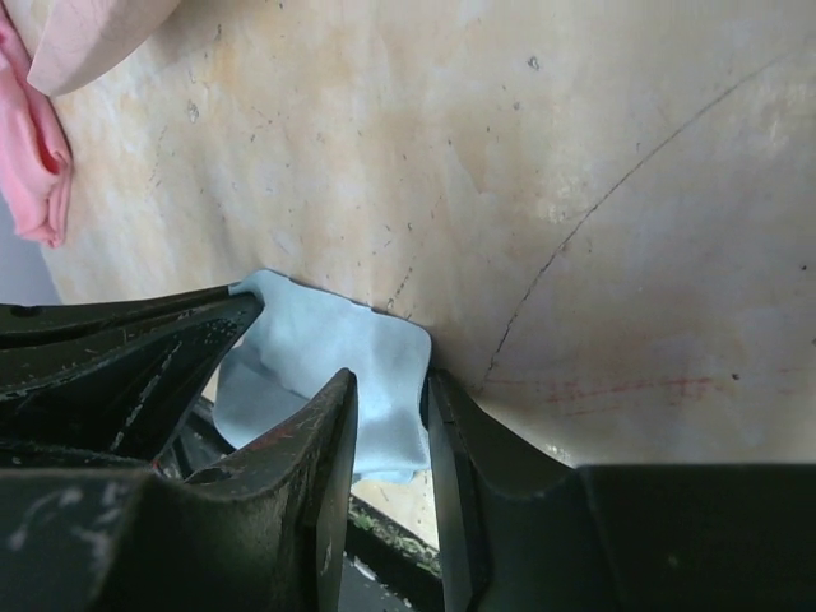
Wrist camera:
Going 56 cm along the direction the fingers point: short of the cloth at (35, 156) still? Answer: No
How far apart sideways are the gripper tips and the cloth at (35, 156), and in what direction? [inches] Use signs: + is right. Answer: -10.3
